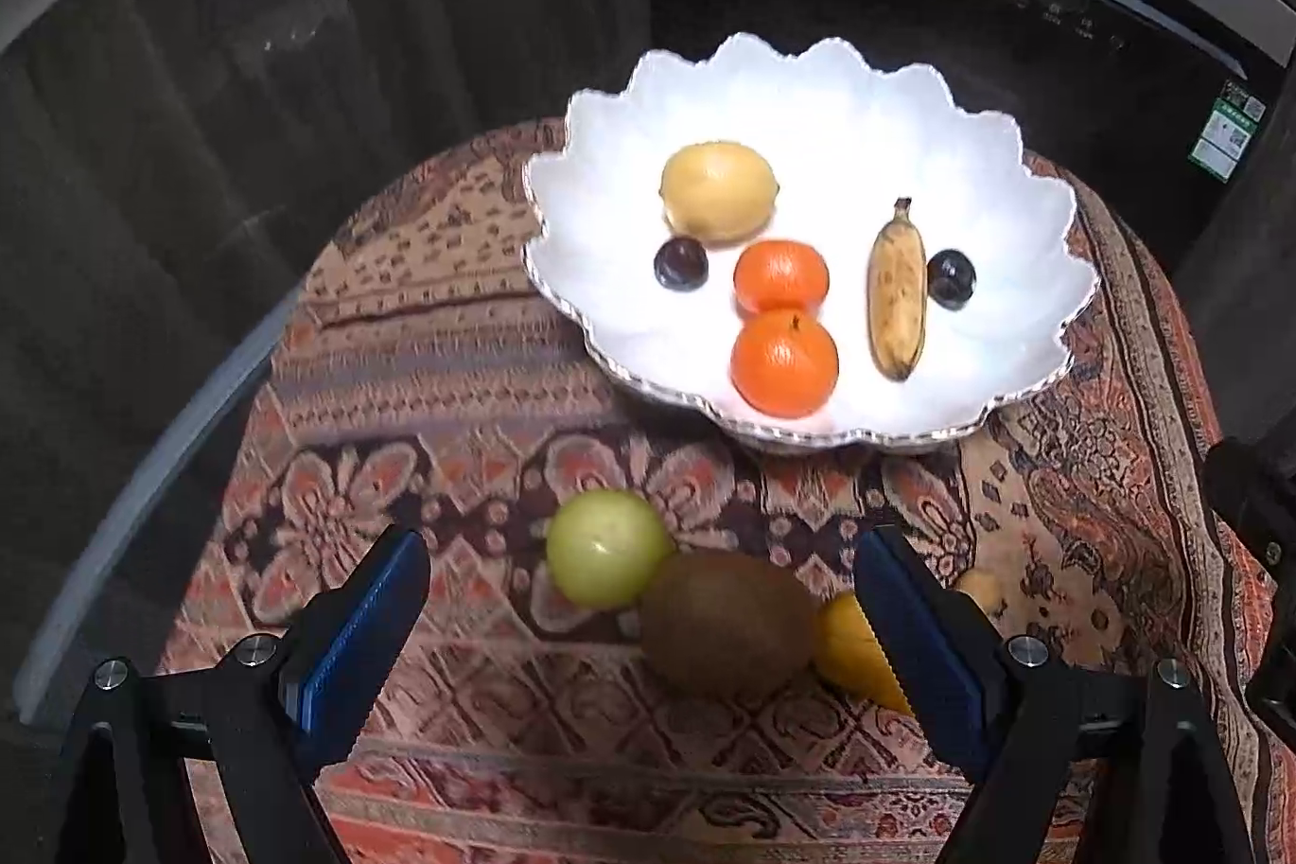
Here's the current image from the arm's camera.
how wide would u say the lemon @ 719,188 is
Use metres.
0.061 metres

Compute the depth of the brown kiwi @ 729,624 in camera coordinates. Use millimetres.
172 millimetres

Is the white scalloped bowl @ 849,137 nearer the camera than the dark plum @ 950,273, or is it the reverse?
The dark plum

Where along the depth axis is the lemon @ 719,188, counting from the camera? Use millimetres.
279 millimetres

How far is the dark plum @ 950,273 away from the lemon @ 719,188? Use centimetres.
12.6 centimetres

